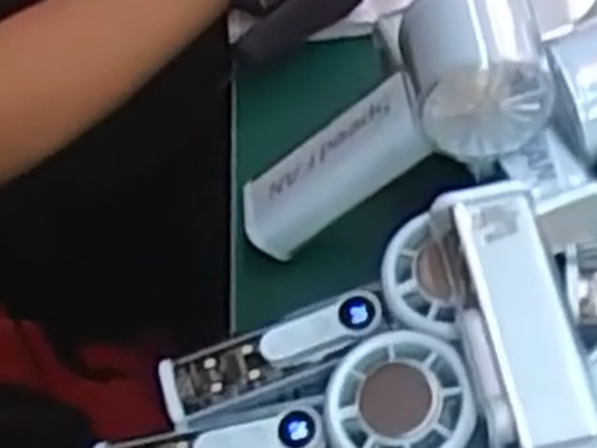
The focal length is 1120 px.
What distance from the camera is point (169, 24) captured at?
56.6 centimetres

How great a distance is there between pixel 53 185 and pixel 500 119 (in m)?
0.394

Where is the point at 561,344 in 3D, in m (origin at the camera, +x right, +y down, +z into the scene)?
(0.092, 0.042, 0.389)

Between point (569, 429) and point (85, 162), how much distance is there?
45.5cm

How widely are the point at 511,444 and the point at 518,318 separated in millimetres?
44

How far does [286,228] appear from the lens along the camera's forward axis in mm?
502

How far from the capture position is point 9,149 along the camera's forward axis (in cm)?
57.8

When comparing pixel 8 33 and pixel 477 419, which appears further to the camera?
pixel 8 33

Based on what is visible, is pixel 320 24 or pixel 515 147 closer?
pixel 515 147

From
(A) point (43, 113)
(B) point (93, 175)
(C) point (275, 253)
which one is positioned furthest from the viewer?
(B) point (93, 175)

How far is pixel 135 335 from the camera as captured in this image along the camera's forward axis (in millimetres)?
773

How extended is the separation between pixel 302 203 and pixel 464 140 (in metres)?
0.081

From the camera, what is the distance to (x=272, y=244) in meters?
0.507

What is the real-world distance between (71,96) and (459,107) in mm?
222

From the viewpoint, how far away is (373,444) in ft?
1.357

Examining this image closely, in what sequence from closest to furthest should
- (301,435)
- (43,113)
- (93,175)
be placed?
(301,435) → (43,113) → (93,175)

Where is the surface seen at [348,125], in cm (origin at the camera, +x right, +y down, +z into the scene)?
(2.1, -4.2, 47.9)

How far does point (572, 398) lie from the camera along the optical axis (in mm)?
382

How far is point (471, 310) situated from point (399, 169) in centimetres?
8.8

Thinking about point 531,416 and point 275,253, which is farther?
point 275,253

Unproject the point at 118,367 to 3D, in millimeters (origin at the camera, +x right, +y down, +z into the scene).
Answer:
(-127, 101, 799)

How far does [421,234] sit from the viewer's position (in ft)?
1.483

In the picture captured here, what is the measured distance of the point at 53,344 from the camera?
80.4 centimetres
